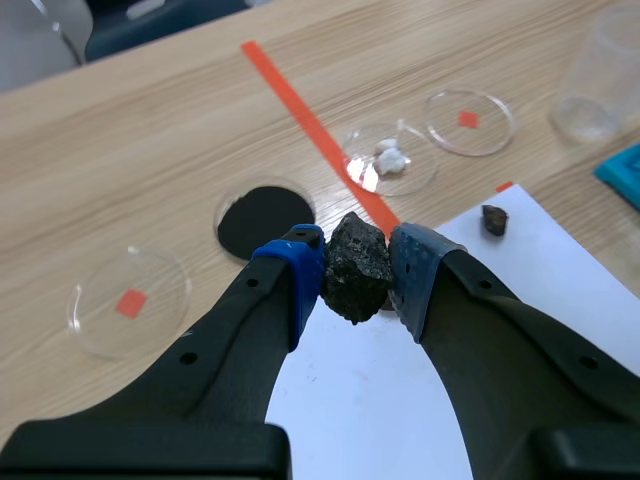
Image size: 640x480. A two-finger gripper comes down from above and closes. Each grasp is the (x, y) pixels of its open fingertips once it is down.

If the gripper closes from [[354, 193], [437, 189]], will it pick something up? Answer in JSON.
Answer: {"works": false, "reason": "misses"}

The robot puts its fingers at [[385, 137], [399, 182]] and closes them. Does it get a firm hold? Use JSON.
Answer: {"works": true}

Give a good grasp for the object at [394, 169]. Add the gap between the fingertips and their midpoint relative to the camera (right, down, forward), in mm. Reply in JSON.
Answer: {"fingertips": [[378, 133], [398, 188]], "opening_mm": 69, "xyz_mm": [61, -83, 372]}

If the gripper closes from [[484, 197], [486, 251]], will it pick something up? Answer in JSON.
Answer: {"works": true}

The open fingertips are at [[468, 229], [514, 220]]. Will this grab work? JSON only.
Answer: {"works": true}

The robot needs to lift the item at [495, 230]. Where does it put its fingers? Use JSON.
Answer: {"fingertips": [[468, 226], [513, 221]]}

